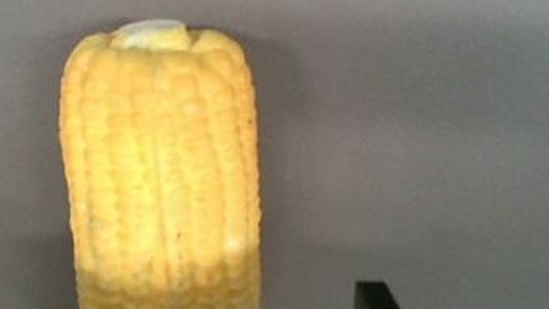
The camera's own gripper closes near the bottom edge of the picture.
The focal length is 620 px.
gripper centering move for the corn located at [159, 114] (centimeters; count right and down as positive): 0, -5
